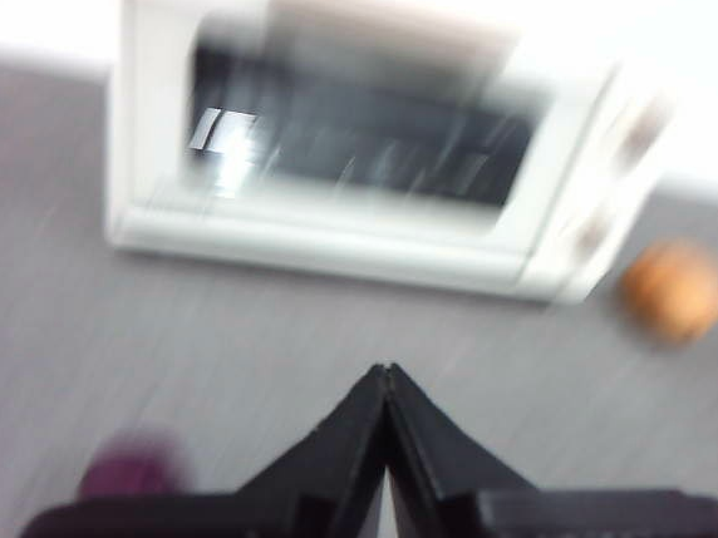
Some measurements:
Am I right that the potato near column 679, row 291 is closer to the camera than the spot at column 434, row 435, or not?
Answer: nope
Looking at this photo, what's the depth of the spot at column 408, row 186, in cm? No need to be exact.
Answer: Somewhere near 39 centimeters.
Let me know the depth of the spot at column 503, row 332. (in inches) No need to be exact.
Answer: I'd say 17 inches.
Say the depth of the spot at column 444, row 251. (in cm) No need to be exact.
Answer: It's about 42 centimeters away.
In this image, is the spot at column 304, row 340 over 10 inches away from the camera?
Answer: yep
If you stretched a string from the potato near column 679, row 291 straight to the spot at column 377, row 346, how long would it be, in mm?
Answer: My estimate is 250 millimeters.
